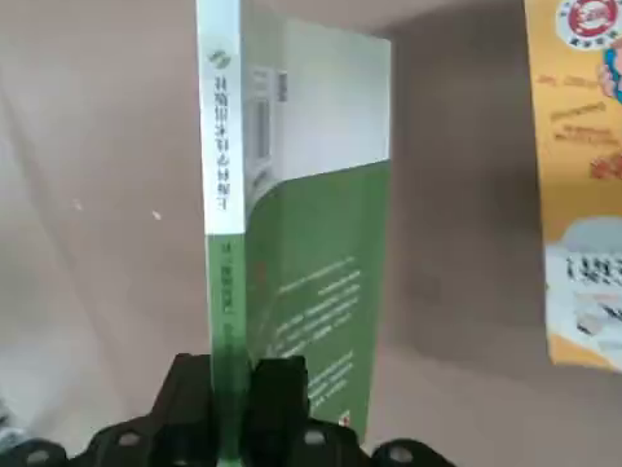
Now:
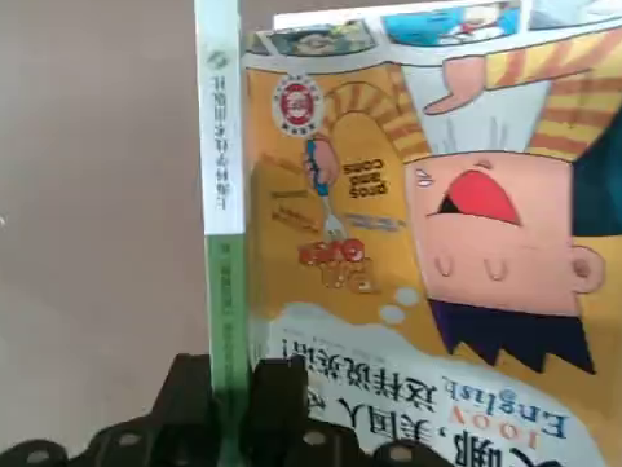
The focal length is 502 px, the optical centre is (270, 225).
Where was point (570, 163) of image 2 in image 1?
out of view
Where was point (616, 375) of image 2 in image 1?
out of view
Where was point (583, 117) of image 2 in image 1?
out of view
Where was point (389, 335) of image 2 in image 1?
out of view
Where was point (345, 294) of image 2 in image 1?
out of view
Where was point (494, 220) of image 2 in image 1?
out of view
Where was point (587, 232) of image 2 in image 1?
out of view
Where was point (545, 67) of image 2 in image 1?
out of view
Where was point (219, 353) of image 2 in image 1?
moved
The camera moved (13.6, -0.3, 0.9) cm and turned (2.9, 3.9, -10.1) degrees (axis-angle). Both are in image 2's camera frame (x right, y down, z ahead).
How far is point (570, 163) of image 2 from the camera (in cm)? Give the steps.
Match in image 1: out of view, so can't triangulate
Estimated depth: about 17.3 cm
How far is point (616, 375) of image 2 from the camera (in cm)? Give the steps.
Match in image 1: out of view, so can't triangulate
Estimated depth: about 18.2 cm
